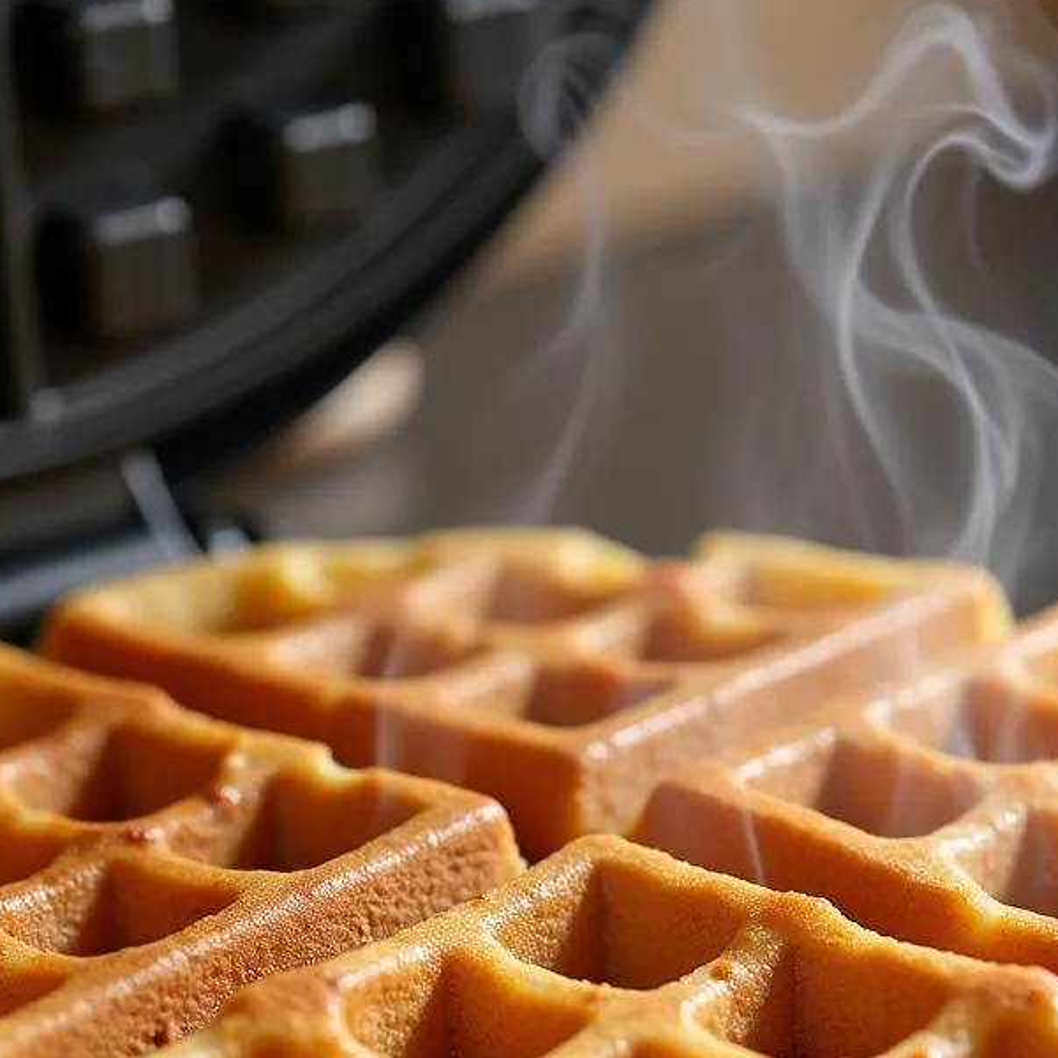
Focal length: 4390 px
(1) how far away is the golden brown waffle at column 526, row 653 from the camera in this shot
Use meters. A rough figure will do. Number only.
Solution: 0.51
